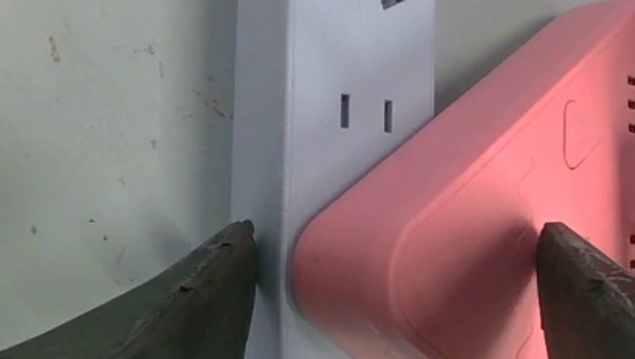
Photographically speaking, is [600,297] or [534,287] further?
[534,287]

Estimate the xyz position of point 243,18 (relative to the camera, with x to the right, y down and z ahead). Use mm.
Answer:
(-17, -38, 167)

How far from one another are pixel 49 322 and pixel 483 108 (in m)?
0.112

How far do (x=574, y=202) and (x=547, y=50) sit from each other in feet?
0.149

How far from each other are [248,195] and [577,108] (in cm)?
8.0

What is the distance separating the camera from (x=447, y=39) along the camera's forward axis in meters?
0.200

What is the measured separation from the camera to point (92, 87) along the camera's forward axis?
0.173 metres

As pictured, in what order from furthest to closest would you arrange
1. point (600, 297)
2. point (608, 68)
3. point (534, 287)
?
point (608, 68), point (534, 287), point (600, 297)

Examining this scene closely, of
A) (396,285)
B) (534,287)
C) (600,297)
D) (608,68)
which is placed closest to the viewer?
(600,297)

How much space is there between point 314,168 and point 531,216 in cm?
4.8

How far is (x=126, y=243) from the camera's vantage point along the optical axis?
0.570ft

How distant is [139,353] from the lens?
0.088m

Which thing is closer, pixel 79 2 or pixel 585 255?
pixel 585 255

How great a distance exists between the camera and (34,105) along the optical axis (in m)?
0.170

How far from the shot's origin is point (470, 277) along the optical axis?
13.3 cm

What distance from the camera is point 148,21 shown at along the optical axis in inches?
6.98

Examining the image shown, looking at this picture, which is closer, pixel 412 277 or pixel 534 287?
pixel 412 277

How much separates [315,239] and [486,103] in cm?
5.3

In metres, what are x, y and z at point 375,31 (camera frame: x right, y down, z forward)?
(0.014, -0.035, 0.161)

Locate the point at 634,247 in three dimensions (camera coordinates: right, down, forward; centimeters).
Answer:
(8.1, 1.7, 16.9)

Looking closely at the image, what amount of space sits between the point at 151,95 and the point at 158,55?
0.010 meters

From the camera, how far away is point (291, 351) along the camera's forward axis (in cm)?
14.6

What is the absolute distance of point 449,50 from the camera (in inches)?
7.87
